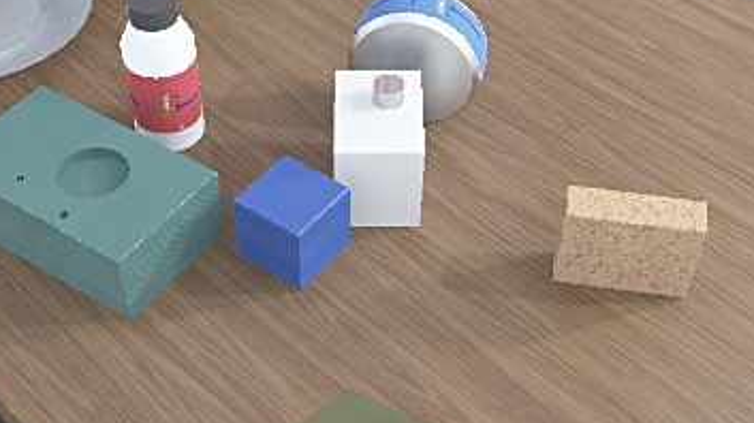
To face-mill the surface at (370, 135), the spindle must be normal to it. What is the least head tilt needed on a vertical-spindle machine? 0 degrees
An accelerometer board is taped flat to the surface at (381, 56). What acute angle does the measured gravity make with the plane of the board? 0 degrees
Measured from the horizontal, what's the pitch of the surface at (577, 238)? 90 degrees
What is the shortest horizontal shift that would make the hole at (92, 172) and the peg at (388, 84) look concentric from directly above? 17.6 centimetres
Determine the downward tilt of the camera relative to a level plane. 45 degrees
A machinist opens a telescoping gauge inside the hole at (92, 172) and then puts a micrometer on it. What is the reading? 4.2 centimetres
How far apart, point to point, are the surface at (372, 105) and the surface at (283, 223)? 9.8 centimetres
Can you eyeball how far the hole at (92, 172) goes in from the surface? 0.8 centimetres
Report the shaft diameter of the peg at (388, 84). 1.9 centimetres
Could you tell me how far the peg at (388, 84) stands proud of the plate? 1.2 centimetres
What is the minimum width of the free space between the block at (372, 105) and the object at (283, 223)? 0.7 centimetres
